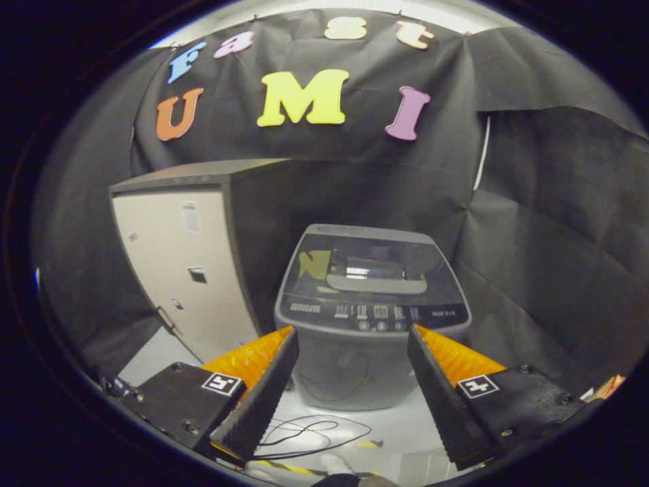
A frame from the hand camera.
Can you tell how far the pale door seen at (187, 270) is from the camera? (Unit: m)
0.369
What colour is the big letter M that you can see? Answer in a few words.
Bright yellow.
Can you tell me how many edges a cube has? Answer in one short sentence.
A cube has twelve edges.
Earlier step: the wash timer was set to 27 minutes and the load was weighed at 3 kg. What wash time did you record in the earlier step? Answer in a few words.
27 minutes.
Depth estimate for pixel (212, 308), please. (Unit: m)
0.413
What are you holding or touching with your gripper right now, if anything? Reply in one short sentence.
My gripper is open and isn't holding anything.
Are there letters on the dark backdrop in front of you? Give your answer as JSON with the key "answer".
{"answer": "yes"}
